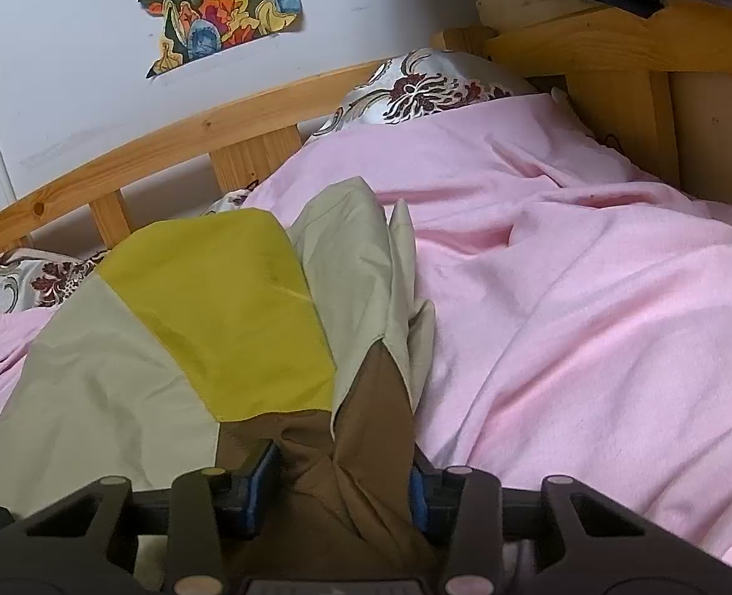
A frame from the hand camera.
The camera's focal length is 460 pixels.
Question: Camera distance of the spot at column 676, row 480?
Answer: About 8.5 centimetres.

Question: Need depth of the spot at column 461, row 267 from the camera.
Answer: About 23.9 centimetres.

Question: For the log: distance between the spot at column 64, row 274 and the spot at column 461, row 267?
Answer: About 53.5 centimetres.

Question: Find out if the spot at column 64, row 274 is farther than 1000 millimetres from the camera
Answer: No.

